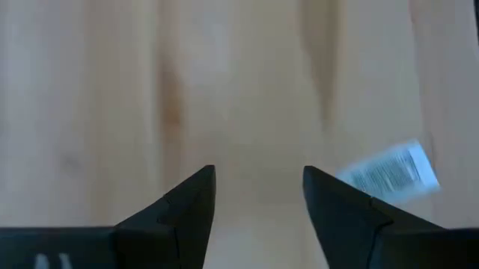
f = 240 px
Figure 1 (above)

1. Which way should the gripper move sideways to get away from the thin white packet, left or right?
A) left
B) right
A)
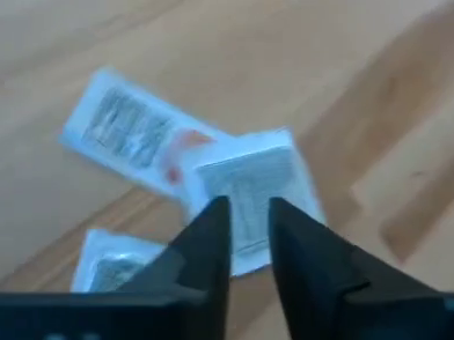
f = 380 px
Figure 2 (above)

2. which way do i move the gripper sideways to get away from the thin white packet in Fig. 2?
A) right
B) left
A)
